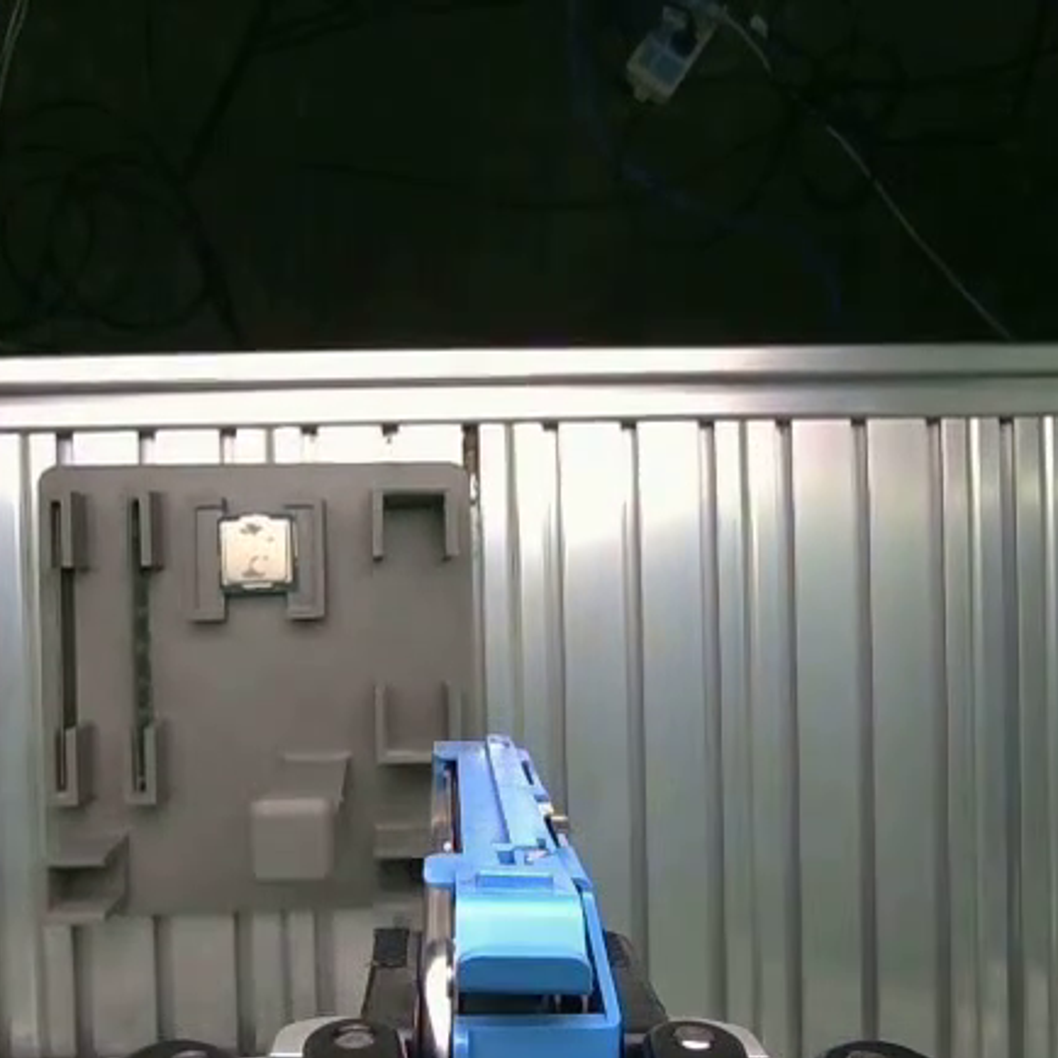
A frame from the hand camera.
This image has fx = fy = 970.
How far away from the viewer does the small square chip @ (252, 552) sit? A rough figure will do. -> 45 centimeters
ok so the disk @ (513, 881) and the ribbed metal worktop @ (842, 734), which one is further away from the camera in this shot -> the ribbed metal worktop
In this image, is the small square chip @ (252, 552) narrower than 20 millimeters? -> no
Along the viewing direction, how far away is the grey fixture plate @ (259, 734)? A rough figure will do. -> 47 centimeters
